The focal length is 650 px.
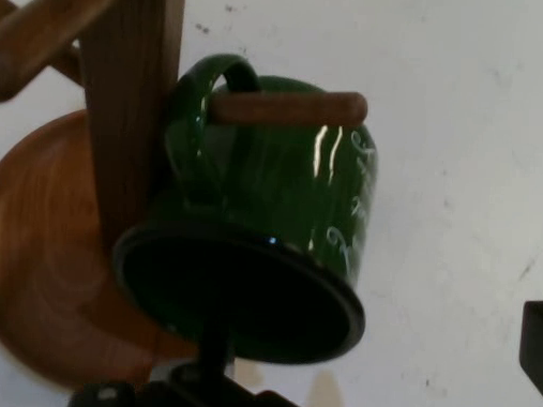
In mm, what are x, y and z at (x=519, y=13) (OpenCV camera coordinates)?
(174, -134, 466)

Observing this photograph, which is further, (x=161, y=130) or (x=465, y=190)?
(x=465, y=190)

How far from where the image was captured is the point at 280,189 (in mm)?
214

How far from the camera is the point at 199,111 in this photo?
0.20 metres

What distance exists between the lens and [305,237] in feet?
0.68

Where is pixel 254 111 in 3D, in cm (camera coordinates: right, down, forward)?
(-0.5, -2.8, 19.4)

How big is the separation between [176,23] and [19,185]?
192 mm

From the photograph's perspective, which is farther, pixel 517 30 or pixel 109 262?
pixel 517 30

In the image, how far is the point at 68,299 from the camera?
311 millimetres

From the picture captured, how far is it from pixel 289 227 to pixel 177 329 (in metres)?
0.08

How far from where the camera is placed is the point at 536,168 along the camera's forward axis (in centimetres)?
40.5

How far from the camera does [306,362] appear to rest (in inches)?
9.79

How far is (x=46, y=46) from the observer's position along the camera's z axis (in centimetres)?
11.5

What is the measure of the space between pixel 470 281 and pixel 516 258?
3.4cm

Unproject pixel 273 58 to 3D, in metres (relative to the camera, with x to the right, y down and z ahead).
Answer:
(0.001, -0.091, 0.408)

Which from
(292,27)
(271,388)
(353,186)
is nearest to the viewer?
(353,186)

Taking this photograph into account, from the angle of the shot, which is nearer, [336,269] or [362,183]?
[336,269]

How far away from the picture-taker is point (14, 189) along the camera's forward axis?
332mm

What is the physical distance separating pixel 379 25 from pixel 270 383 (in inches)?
9.87

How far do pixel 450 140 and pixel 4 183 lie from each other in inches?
10.18

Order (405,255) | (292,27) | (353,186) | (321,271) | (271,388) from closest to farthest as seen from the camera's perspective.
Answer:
(321,271) → (353,186) → (271,388) → (405,255) → (292,27)

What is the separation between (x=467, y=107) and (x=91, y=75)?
291mm

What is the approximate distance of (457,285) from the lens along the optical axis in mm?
359
